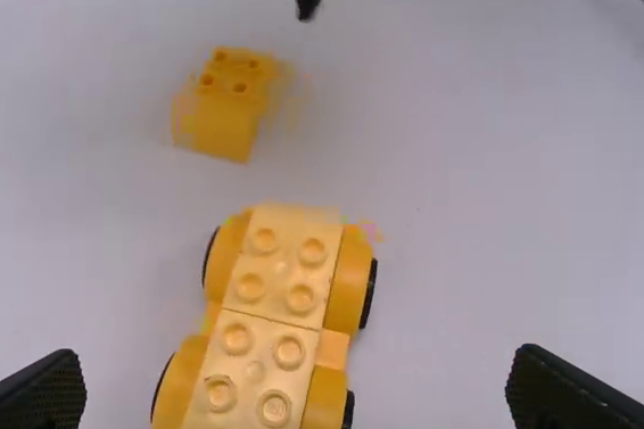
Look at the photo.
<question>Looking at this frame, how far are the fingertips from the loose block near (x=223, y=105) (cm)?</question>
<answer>The gap between the jaw tips and the loose block near (x=223, y=105) is about 13.7 centimeters.</answer>
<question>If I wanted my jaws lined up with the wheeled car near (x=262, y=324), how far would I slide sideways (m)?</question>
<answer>The side-to-side move that centers the gripper on the wheeled car near (x=262, y=324) is 0.010 meters to the left.</answer>
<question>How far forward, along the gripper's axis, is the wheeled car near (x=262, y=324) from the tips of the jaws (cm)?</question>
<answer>Counting only the direction the gripper points, the wheeled car near (x=262, y=324) is ahead of the jaw tips by 3.5 centimeters.</answer>
